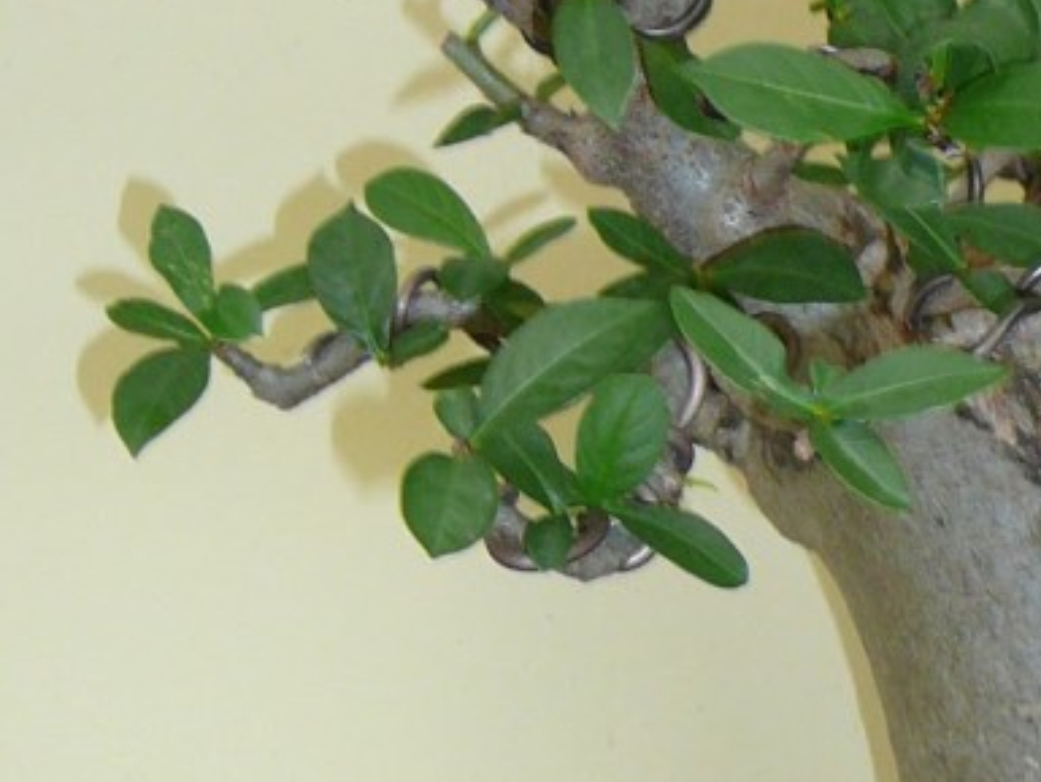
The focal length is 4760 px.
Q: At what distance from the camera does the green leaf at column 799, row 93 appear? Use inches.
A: About 29.4 inches
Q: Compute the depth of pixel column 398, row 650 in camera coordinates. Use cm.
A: About 113.1 centimetres
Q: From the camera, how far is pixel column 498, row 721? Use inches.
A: About 44.7 inches
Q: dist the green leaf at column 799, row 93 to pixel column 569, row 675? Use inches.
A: About 15.9 inches
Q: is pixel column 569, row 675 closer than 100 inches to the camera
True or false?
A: True
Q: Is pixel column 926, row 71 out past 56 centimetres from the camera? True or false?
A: True
